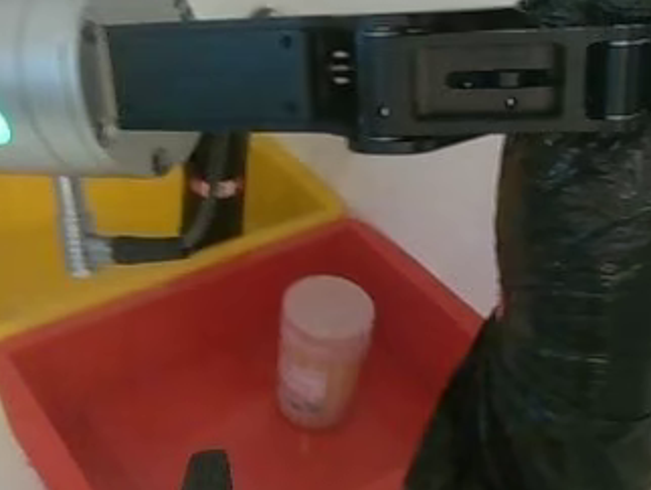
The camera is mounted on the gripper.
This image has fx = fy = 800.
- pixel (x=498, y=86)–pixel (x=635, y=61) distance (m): 0.024
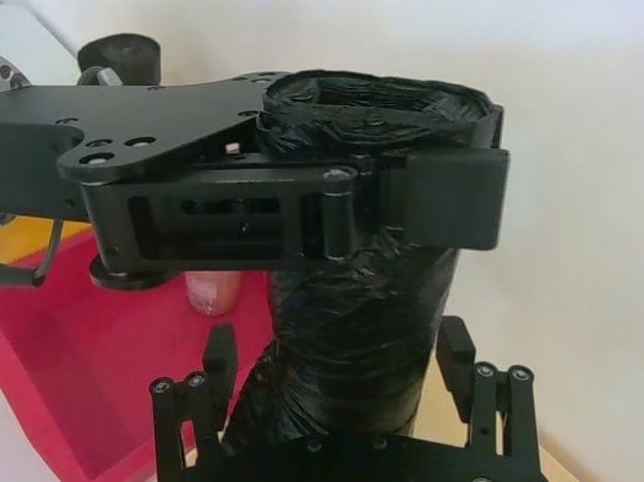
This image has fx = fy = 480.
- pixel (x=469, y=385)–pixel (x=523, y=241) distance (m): 0.163
